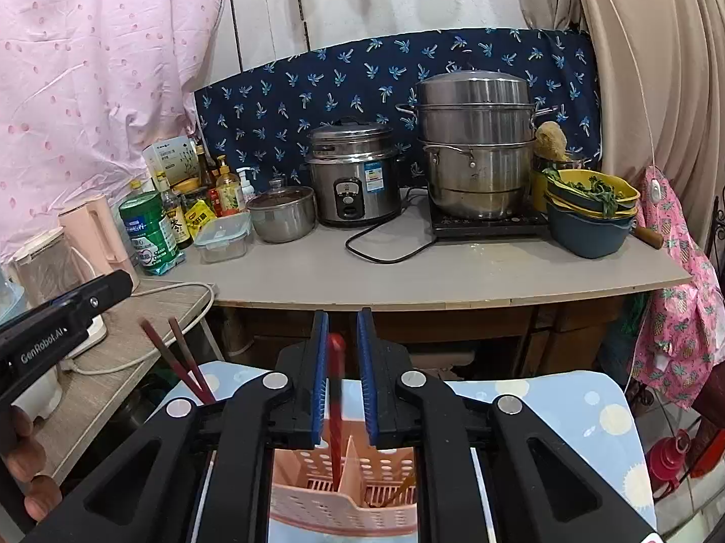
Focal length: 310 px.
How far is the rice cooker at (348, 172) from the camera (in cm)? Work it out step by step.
Real size: about 22.8 cm
Edges: (310, 174), (396, 171)
Size in pixels = sqrt((396 - 310)^2 + (174 - 171)^2) = 86 px
Distance = focal length * real size / size in pixels = 310 * 22.8 / 86 = 82.2 cm
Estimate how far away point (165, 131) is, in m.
0.96
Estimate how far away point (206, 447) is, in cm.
5.9
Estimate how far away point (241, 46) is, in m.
1.01
